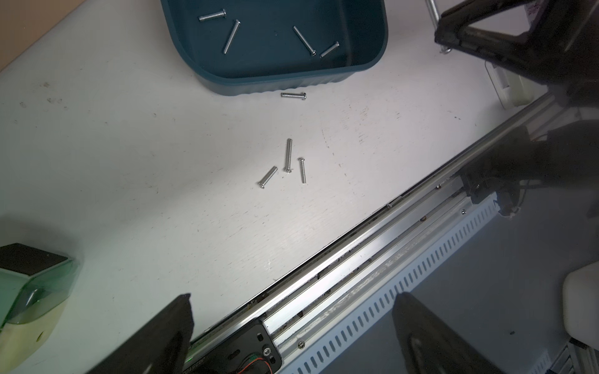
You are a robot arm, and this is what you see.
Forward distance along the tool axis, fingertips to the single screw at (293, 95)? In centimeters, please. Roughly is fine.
25 centimeters
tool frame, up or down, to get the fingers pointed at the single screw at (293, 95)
up
